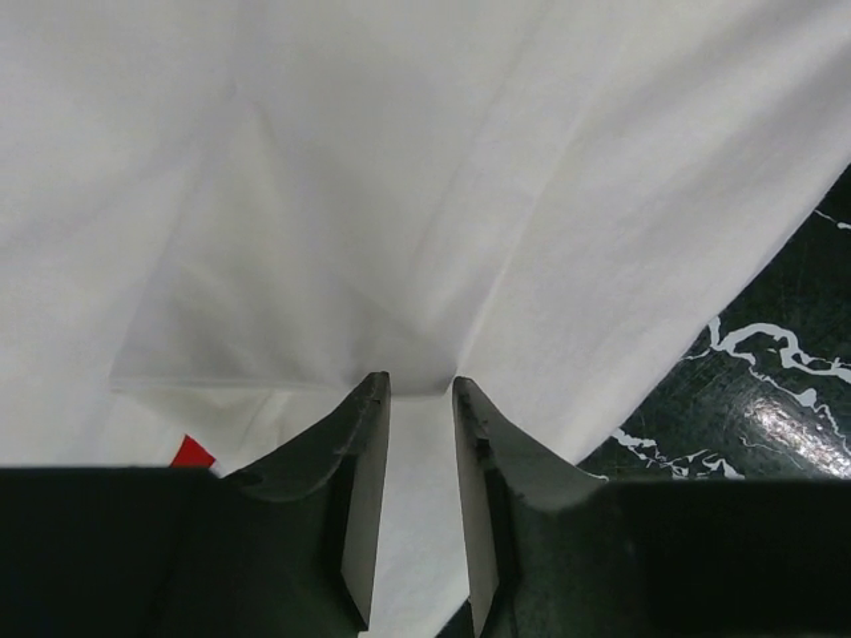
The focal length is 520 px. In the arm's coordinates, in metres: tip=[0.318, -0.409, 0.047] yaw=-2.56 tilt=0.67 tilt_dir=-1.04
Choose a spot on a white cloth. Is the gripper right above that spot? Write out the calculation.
White cloth: at (270, 202)
Spot straight below the gripper: (420, 379)
Error right in the image: about -0.041 m
Error up in the image: about 0.052 m
Image right, in the arm's axes = (cos(yaw), sin(yaw)) = (cos(-2.56), sin(-2.56)) = (-0.836, -0.549)
Image up, in the arm's axes = (-sin(yaw), cos(yaw)) = (0.549, -0.836)
Move = error right * image right + error up * image up = -0.041 * (-0.836, -0.549) + 0.052 * (0.549, -0.836) = (0.063, -0.021) m
Target = tip + move = (0.318, -0.409) + (0.063, -0.021) = (0.381, -0.430) m
Length of the move = sqrt(0.063^2 + (-0.021)^2) = 0.066 m
Lined up (within 0.02 m)? 0.066 >= 0.02, so no
